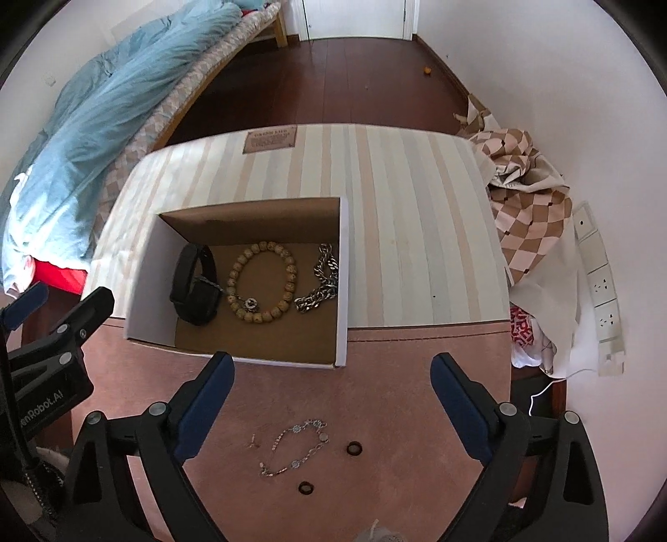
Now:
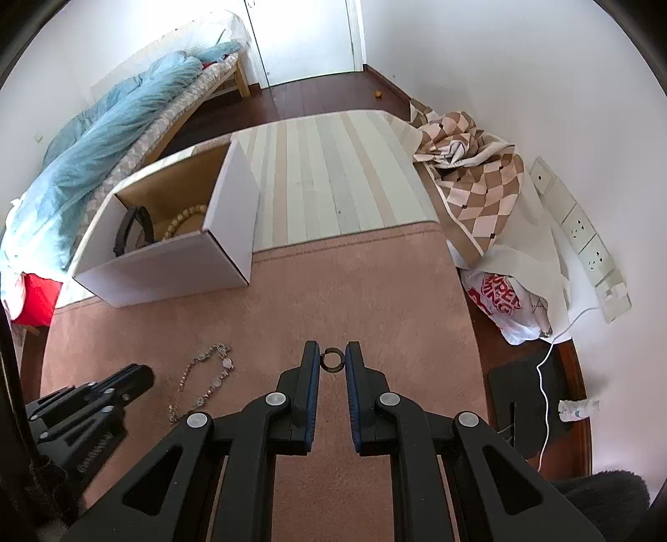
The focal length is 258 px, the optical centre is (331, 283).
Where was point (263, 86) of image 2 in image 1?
[302, 38]
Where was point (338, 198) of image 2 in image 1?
[433, 276]
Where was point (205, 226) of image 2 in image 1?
[340, 361]
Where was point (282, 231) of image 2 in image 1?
[378, 308]
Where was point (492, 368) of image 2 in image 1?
hidden
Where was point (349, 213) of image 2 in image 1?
[443, 299]
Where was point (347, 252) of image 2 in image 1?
[437, 345]
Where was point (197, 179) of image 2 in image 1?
[279, 223]
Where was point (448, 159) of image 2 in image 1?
[501, 178]
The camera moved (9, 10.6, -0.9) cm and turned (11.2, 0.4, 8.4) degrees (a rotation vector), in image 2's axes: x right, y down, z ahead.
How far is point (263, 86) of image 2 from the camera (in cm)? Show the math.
Match in image 1: (302, 38)
Lens distortion: too large to triangulate
Estimated depth: about 176.1 cm
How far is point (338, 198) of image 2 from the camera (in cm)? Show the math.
Match in image 1: (433, 276)
Lens distortion: small
Corrected for the turn = (433, 276) rotated by (-11.2, -0.4, -8.4) degrees = (433, 312)
Shift in y = 312 - 198 = 114 px
Pixels from centre = 312 - 283 = 29 px
Depth = (focal length * move down - pixels from centre * move ahead) / shift = (258 * 10.6 - 29 * (-0.9)) / 114 = (2734.8 - (-26.1)) / 114 = 2760.9 / 114 = 24.2 cm
